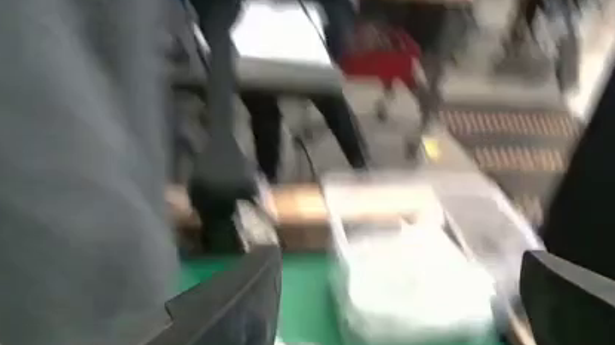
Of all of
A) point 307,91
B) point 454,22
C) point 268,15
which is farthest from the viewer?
point 454,22

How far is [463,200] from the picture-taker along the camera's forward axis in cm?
68.9

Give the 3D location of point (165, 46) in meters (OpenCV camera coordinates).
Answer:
(-0.266, -0.239, 0.949)

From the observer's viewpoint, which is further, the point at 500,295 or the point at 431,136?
the point at 431,136

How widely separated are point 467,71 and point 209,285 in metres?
4.83

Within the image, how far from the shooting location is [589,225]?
6.077 ft

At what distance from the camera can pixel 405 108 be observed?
3454 mm

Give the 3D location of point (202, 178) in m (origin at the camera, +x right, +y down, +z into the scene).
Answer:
(-0.132, 0.008, 0.633)

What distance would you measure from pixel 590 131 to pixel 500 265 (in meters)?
1.46

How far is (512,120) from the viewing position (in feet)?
11.68

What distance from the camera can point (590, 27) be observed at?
4164 mm

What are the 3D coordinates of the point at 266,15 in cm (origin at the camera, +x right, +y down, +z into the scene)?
(-10.1, -39.9, 124.6)

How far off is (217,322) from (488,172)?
9.676 feet

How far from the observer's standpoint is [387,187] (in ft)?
2.19

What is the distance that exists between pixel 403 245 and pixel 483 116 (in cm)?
337.0

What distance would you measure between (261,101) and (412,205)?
424 millimetres

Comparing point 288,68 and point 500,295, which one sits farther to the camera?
point 288,68

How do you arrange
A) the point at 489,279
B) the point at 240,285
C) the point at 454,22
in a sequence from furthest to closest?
the point at 454,22
the point at 489,279
the point at 240,285

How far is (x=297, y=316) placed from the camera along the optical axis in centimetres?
63.1

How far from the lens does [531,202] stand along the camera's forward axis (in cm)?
253.2

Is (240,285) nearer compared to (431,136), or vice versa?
(240,285)

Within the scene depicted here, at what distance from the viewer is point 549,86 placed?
439.8 centimetres

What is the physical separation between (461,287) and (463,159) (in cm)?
250.4
